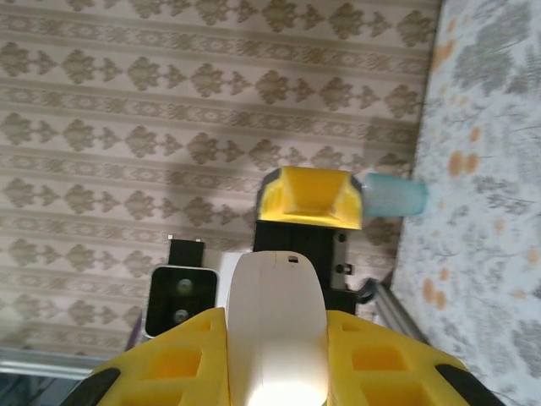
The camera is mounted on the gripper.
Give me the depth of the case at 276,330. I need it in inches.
3.1 inches

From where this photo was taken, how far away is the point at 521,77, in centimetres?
36.5 centimetres

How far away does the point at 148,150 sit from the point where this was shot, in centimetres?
71.7 centimetres

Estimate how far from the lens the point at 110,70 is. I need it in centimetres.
68.5 centimetres

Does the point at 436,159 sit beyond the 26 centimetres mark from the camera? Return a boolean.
true

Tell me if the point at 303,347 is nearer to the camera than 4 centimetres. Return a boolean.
false

